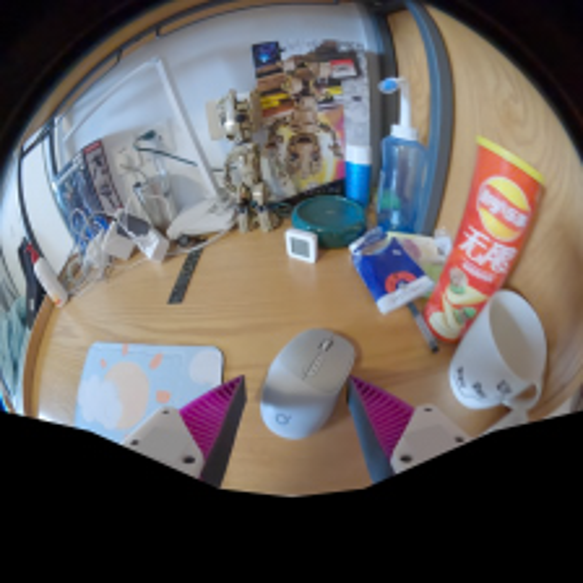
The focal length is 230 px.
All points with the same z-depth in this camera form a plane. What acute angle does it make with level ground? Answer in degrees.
42

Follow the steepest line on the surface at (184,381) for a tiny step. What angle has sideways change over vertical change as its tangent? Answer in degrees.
89

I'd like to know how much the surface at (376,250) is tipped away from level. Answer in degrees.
10

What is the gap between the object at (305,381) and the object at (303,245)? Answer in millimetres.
134

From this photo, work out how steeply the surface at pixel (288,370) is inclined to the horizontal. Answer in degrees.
3

